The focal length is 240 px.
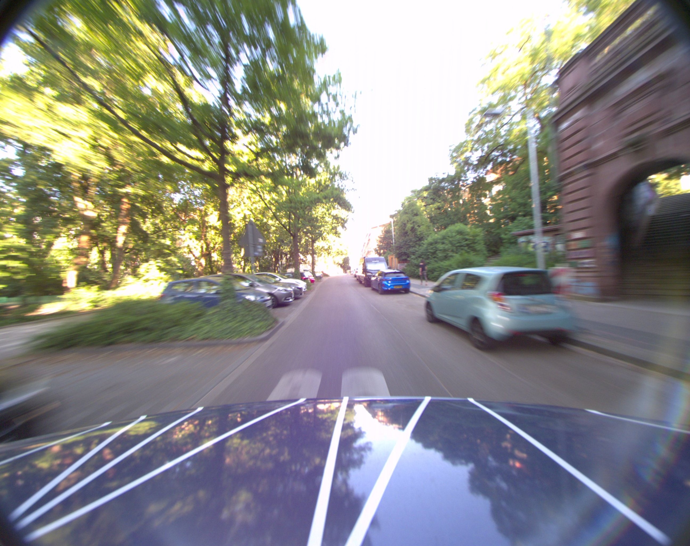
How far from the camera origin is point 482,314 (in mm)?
4277

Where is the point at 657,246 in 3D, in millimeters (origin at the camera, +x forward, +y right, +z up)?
(10745, 13807, 1282)

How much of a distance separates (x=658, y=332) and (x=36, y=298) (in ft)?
78.9

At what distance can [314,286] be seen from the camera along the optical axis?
76.5 feet

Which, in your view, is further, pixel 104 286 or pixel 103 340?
pixel 104 286

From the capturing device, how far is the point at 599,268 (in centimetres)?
730

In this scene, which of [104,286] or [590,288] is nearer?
[590,288]

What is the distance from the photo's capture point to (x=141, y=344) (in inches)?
211

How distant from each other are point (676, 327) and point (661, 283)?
4.65 meters

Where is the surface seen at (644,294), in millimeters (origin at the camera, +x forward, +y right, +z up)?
(7858, 9654, -624)

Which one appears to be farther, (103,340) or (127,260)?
(127,260)

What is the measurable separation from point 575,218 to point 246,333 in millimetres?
10444

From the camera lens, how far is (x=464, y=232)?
1898cm

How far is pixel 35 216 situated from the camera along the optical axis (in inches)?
564

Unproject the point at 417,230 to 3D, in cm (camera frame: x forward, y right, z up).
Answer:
(2426, 709, 456)

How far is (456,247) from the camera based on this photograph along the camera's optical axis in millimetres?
18823

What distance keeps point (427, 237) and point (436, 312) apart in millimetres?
19430

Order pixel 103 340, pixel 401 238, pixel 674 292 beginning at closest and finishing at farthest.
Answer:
pixel 103 340 → pixel 674 292 → pixel 401 238

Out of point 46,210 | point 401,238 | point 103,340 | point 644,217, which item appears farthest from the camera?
point 401,238

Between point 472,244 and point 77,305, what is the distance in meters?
24.6

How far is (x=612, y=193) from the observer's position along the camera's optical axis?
22.4 ft

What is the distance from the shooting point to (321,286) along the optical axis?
22.8 metres

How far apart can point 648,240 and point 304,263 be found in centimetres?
6410
